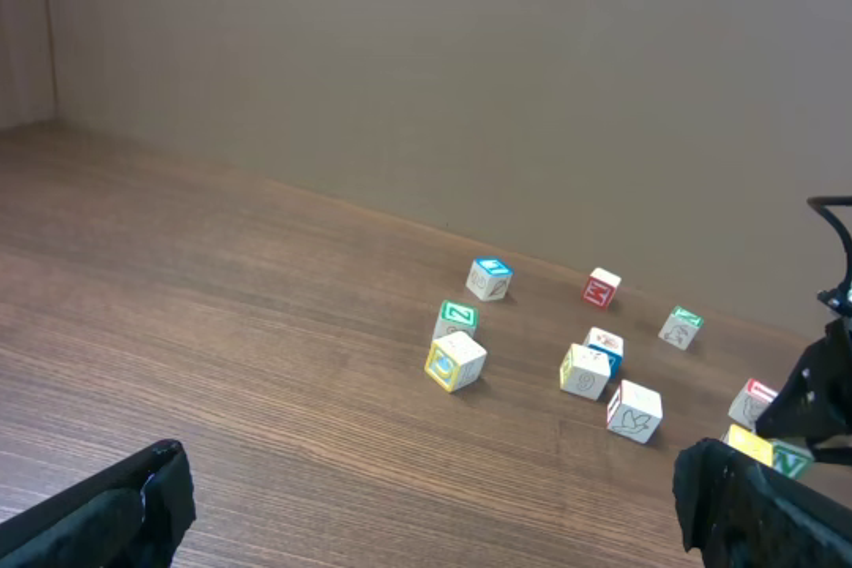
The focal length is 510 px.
Lateral offset, tool tip to the airplane cube near 636,403 (millimetres)? 141 right
What is the remaining forward travel for the fingers to reach the airplane cube near 636,403 (millimetres)? Just the number. 228
